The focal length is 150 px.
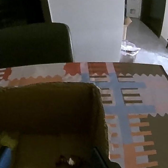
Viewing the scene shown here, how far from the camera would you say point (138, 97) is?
389 mm

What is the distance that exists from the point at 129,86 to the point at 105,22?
915mm

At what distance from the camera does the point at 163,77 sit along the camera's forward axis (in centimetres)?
45.9

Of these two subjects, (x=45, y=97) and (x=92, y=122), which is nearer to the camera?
(x=45, y=97)

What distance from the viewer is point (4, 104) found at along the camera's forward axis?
8.78 inches

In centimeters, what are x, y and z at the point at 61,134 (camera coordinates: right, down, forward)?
(-4.5, 10.5, 29.0)

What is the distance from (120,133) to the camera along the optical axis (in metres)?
0.31

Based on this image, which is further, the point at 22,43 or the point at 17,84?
the point at 22,43

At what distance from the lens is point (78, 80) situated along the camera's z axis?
1.415ft

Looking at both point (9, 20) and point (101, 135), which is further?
point (9, 20)

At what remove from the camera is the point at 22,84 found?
0.42m

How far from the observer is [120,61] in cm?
153.8

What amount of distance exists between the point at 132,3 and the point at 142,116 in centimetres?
325.3

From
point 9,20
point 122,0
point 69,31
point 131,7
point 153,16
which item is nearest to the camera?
point 69,31

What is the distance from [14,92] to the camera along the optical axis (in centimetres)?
20.7

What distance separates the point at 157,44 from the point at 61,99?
2.46m

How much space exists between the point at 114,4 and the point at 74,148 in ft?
3.72

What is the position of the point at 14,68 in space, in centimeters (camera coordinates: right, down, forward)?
(-24.2, -6.2, 48.5)

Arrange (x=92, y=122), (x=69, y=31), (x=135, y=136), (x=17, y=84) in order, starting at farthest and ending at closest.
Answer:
(x=69, y=31) → (x=17, y=84) → (x=135, y=136) → (x=92, y=122)

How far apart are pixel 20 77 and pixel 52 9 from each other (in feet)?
2.70

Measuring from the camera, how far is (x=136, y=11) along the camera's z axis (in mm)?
2939

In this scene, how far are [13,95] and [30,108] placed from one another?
36 millimetres

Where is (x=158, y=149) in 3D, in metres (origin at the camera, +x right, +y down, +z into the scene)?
(0.177, 0.135, 0.282)
